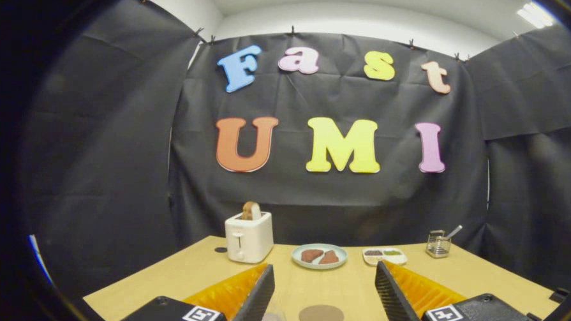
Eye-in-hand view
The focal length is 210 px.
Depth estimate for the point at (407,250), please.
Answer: Around 63.9 centimeters.
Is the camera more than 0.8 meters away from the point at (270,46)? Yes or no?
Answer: Yes.
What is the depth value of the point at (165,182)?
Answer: Around 93.6 centimeters.
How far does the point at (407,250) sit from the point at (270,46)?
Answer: Around 140.2 centimeters.
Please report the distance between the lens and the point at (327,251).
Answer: Around 65.4 centimeters.
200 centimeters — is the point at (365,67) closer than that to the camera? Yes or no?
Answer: Yes.
